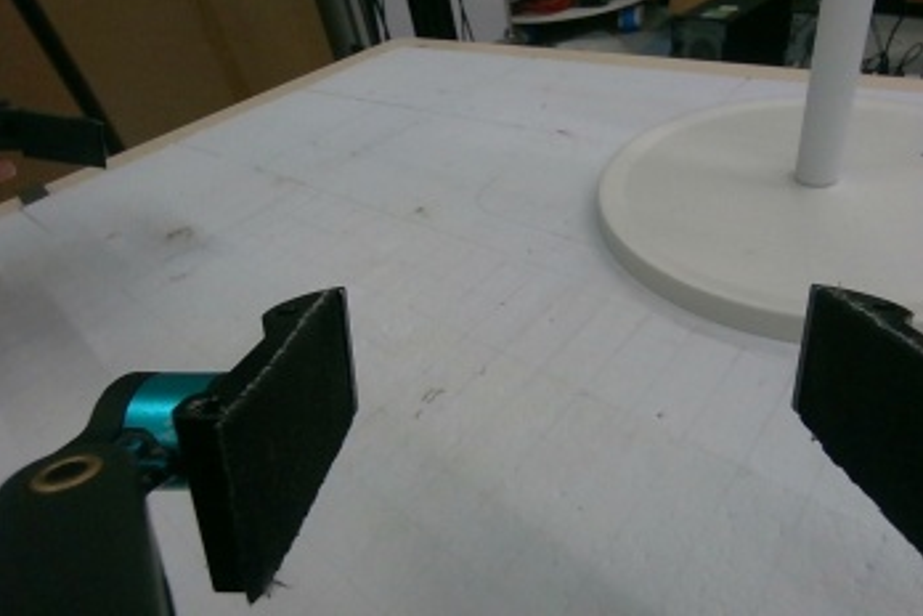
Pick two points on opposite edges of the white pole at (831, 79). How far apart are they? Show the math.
True span ≈ 1.8 cm
Endpoints: (812, 76), (856, 85)
Span in the image = √((856 − 812)² + (85 − 76)²) = 45 px
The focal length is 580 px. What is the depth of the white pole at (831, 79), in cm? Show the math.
Depth = focal length × true span / span in the image = 580 × 1.8 / 45 = 23.2 cm
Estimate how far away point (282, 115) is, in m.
0.506
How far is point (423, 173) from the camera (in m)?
0.369
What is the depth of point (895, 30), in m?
2.146
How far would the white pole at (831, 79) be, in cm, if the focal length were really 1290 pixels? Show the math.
Depth = focal length × true span / span in the image = 1290 × 1.8 / 45 = 51.6 cm
